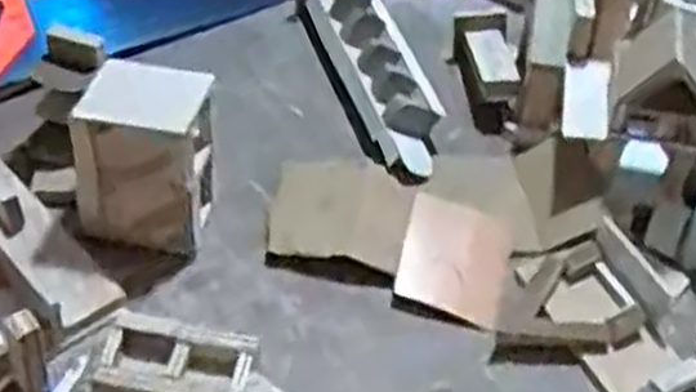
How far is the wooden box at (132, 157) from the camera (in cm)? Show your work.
Endpoints: (138, 61), (139, 247)
Physical size ~ 15.6 cm
Size in pixels = sqrt((139 - 138)**2 + (247 - 61)**2) = 186 px
Focal length ~ 990 px
Depth = focal length * physical size / size in pixels = 990 * 15.6 / 186 = 83.0 cm
